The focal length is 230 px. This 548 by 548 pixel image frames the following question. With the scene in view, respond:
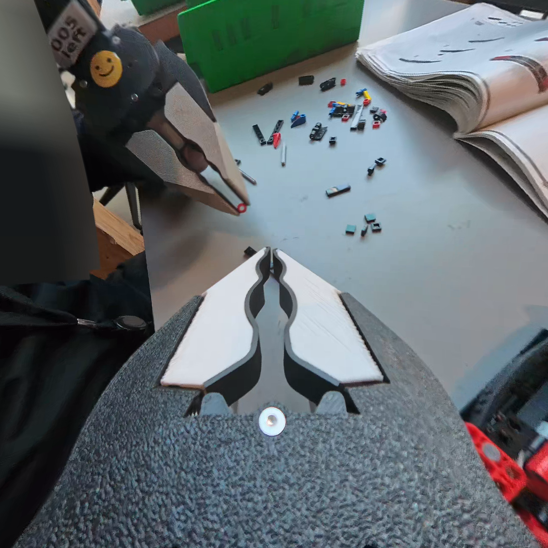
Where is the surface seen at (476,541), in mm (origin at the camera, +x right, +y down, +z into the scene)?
(33, 43, 37)

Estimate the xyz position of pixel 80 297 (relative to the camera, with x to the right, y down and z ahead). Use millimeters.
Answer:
(-203, 25, 241)

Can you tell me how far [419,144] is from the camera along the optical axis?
0.801ft

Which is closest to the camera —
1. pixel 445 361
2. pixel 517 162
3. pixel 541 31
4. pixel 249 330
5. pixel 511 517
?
pixel 511 517

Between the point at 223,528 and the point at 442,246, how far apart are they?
8.53 inches

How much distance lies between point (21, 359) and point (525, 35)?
550 mm

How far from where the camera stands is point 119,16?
537 millimetres

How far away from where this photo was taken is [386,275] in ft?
0.61

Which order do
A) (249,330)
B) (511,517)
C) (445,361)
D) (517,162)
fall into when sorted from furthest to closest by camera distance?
1. (517,162)
2. (445,361)
3. (249,330)
4. (511,517)

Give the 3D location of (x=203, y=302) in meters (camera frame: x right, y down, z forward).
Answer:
(-0.028, 0.011, 0.091)

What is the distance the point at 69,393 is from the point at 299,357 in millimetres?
220

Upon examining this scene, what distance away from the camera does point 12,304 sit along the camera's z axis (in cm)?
18.7

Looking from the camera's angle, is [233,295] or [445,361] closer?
[233,295]

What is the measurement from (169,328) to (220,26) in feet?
1.51

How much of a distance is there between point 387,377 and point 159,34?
69.7 centimetres

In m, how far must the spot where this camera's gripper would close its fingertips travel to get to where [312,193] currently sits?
0.12

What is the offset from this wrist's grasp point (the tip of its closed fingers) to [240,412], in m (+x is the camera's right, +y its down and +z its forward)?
(-0.023, 0.111, 0.009)

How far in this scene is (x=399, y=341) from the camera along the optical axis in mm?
76

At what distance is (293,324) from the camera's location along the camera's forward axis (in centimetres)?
8.2

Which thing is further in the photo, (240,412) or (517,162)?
(517,162)

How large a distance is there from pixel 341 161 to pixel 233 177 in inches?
5.72

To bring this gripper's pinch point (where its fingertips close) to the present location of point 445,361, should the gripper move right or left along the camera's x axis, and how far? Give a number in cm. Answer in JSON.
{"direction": "right", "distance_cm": 11.1}

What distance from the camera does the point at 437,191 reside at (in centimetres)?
21.2

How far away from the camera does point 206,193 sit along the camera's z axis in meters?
0.18

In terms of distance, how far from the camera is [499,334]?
14.9cm

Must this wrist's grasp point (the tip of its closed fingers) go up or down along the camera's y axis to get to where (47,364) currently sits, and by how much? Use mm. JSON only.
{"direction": "down", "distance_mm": 87}

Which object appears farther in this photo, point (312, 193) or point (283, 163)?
point (283, 163)
